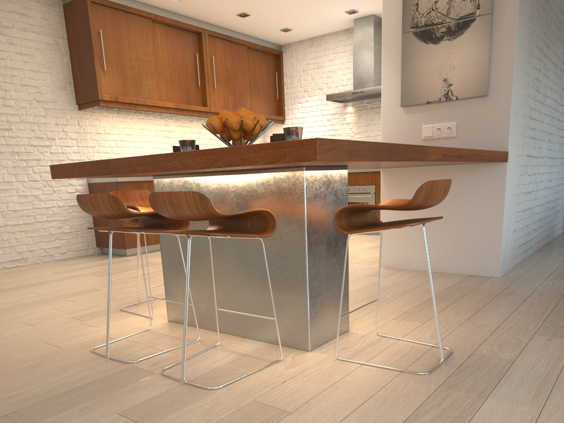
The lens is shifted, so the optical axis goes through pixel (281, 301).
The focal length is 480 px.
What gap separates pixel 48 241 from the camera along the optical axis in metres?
5.37

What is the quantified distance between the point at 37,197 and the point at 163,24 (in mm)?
2592

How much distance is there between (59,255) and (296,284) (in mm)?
4209

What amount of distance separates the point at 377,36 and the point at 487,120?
3605 mm

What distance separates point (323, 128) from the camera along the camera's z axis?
7349mm

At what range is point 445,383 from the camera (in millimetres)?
1866

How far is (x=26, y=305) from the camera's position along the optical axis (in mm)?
3404

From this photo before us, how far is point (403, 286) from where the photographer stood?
3.49 meters

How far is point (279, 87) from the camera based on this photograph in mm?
7604

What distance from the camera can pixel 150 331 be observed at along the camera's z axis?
2.69m

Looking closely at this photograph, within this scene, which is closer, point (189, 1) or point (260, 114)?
point (189, 1)

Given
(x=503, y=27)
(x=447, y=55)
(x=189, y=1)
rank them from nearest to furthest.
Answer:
1. (x=503, y=27)
2. (x=447, y=55)
3. (x=189, y=1)

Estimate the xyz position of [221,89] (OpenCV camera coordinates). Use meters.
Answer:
(-0.84, -2.90, 6.59)

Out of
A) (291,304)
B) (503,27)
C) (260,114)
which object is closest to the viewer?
(291,304)

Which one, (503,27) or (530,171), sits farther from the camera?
(530,171)

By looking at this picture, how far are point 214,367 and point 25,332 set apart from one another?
1.34 metres

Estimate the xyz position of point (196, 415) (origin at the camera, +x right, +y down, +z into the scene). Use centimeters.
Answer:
(-30, 40, 169)

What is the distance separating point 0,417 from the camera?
174 centimetres

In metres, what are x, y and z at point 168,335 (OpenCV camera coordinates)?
(-0.61, 0.19, 2.60)

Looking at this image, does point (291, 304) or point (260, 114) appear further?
point (260, 114)

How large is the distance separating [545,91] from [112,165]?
386cm

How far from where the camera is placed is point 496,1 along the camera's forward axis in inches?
129

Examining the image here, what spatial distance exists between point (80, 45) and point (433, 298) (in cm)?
502
